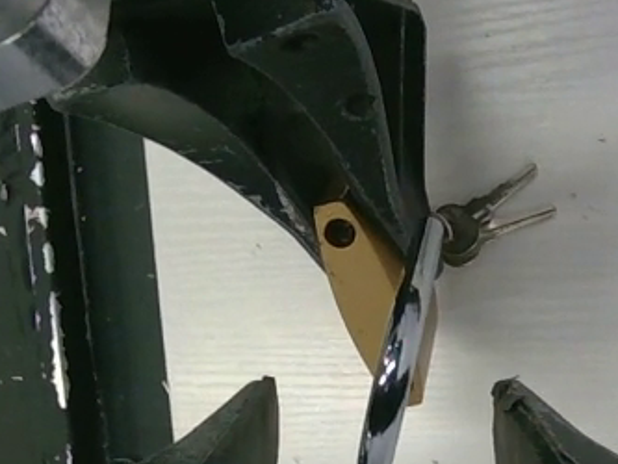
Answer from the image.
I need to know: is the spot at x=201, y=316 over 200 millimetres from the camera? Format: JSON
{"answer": true}

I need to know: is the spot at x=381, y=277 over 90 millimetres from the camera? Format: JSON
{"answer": true}

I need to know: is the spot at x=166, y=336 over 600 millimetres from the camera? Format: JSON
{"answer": false}

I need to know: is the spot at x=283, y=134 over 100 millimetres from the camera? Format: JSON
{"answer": true}

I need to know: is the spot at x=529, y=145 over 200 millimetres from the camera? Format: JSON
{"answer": true}

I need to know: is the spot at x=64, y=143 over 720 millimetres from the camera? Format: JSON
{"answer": false}

